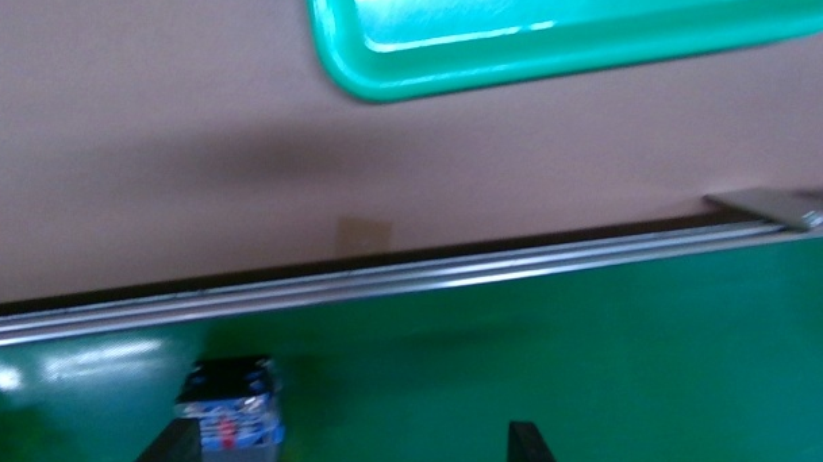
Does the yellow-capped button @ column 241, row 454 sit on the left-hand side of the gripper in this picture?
Yes.
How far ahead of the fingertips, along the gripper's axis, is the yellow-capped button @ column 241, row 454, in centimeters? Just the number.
4.2
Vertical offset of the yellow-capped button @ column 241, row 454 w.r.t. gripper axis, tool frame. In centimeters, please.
down 2.9
